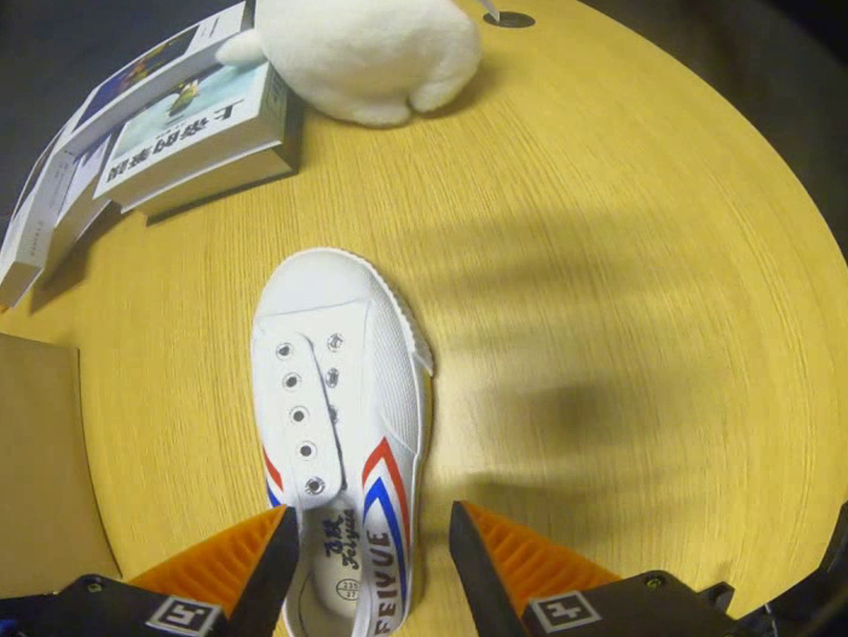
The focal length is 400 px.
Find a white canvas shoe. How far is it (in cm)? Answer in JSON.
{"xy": [339, 436], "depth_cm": 17.1}
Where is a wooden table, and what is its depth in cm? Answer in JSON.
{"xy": [617, 267], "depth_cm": 18.7}
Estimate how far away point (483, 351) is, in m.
0.203
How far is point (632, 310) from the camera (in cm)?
18.0
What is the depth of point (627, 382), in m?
0.173
